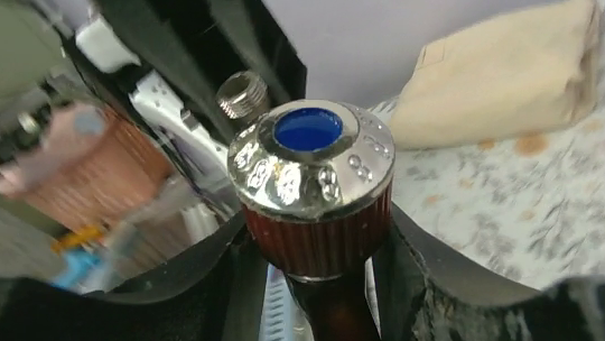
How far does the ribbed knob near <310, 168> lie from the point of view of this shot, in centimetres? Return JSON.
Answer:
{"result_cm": 9.4}
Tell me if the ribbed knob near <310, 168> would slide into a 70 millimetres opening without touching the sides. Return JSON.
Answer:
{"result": true}
